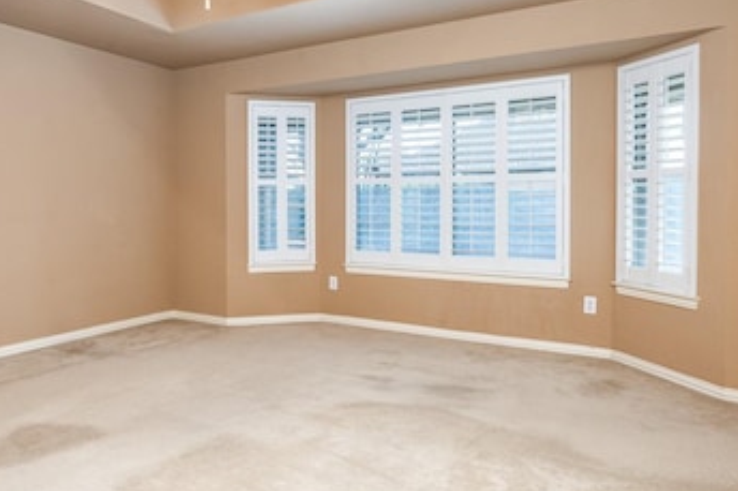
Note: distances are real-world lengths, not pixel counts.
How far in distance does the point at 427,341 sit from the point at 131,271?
2734 mm

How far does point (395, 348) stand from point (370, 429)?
167cm

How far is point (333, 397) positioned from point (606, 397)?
1.61 metres

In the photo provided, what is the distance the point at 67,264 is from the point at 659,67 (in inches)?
183

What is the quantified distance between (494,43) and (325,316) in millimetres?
2895

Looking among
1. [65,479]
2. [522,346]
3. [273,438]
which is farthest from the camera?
[522,346]

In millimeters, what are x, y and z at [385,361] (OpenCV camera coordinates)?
(86, 828, 4310)

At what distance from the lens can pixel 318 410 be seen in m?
3.26

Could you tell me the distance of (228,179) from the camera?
524 cm

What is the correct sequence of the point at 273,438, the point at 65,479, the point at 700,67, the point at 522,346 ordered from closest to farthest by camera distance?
the point at 65,479, the point at 273,438, the point at 700,67, the point at 522,346

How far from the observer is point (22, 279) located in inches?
166

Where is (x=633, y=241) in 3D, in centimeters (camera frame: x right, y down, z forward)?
(182, -5, 433)

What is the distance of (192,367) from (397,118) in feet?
9.09

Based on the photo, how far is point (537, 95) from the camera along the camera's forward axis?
15.2 feet

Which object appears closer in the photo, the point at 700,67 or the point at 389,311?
the point at 700,67

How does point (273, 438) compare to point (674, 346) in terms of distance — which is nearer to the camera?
point (273, 438)

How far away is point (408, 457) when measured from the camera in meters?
2.74

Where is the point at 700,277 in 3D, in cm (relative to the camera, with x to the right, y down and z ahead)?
(199, 18, 383)

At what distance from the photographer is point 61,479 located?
236 centimetres

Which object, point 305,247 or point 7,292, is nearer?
point 7,292

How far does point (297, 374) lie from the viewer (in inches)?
154

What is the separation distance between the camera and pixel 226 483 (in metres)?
2.40

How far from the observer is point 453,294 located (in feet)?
16.5
